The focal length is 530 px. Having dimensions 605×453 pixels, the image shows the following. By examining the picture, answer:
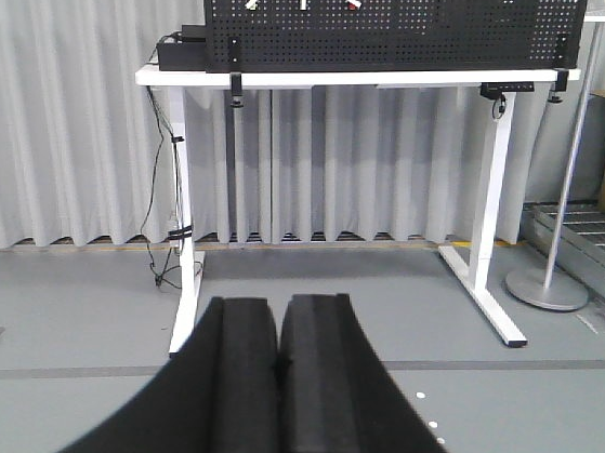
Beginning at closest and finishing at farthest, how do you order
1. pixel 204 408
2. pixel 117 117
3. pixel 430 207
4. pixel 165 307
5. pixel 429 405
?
pixel 204 408 → pixel 429 405 → pixel 165 307 → pixel 117 117 → pixel 430 207

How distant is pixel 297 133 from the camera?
6.963 feet

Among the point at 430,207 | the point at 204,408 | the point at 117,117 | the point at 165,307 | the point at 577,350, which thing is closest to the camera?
the point at 204,408

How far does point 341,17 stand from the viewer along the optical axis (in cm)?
132.9

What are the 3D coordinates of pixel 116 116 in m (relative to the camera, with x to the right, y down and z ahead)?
(-0.737, -0.437, 2.071)

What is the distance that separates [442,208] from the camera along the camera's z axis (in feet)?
7.523

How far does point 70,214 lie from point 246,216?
0.724 meters

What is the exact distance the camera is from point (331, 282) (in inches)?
80.76

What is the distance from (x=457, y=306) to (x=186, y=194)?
1014mm

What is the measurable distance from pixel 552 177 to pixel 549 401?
1317 mm

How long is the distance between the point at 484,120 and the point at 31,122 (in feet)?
5.901

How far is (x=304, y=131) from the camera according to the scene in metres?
2.110

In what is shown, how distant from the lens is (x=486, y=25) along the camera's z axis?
1.382 meters

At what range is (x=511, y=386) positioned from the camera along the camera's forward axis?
60.39 inches

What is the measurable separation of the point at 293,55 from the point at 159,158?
3.317 feet

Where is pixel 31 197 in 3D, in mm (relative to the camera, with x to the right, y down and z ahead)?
(-1100, -119, 2134)

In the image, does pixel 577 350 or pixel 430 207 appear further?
pixel 430 207

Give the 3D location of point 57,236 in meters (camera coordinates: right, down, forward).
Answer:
(-1.054, 0.042, 2.275)

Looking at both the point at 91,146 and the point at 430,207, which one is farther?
the point at 430,207

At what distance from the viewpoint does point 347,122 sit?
214.5 centimetres

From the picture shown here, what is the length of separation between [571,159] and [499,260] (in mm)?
581

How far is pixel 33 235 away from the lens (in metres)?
2.213

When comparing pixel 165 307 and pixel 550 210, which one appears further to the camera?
pixel 550 210
